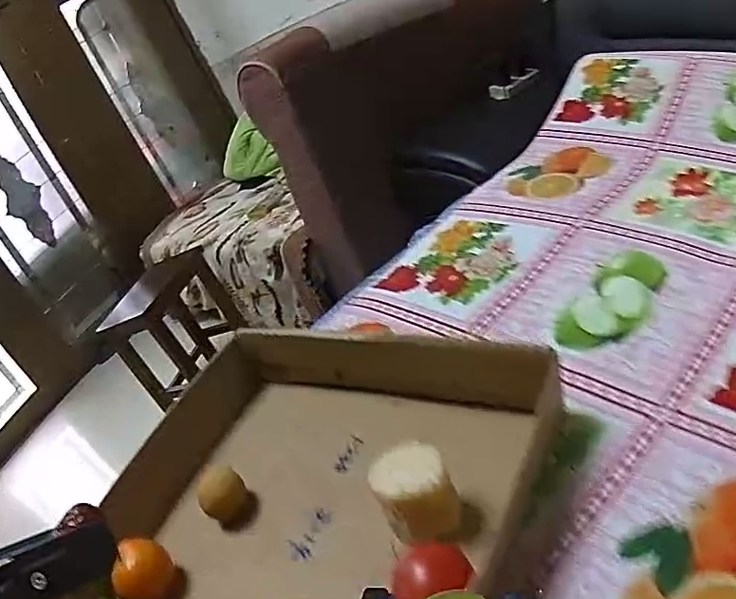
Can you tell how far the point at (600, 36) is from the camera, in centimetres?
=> Approx. 138 centimetres.
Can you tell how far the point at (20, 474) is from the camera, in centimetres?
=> Approx. 243 centimetres.
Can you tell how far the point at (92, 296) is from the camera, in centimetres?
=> Approx. 294 centimetres.
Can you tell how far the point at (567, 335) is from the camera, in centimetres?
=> Approx. 30 centimetres.
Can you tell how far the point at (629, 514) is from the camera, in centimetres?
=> Approx. 20 centimetres.
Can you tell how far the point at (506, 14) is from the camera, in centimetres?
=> Approx. 158 centimetres.
